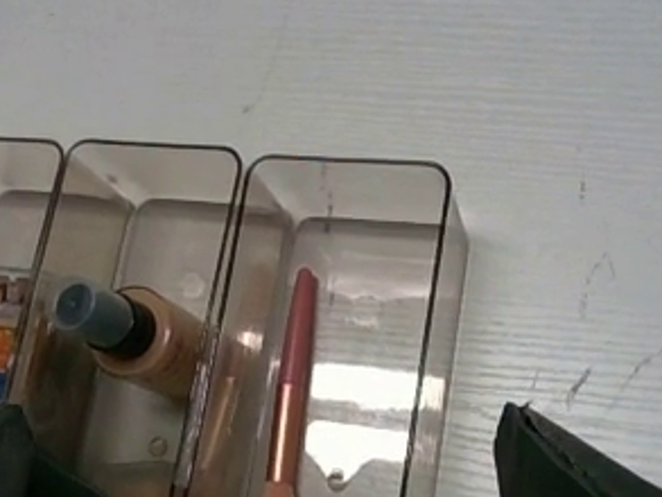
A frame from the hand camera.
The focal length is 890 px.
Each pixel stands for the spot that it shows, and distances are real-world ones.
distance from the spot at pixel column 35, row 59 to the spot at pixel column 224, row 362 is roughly 221 mm
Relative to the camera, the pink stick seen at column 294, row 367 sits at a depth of 361 mm.
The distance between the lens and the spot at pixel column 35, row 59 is 460 mm.
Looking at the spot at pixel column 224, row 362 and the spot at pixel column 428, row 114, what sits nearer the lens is the spot at pixel column 224, row 362.
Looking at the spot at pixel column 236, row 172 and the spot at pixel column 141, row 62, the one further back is the spot at pixel column 141, row 62.
